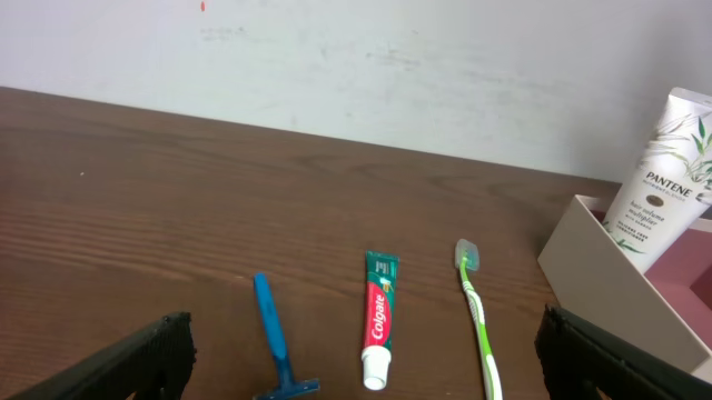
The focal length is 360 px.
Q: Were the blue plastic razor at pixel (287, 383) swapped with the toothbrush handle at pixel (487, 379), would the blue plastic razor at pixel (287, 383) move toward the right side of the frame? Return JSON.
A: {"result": "yes"}
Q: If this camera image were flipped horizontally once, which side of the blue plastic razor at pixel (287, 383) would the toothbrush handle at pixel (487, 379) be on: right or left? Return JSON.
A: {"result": "left"}
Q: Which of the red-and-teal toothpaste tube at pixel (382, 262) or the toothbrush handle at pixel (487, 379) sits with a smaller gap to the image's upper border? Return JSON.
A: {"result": "the red-and-teal toothpaste tube"}
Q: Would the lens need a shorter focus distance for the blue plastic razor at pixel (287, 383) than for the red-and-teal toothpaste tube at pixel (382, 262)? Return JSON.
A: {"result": "yes"}
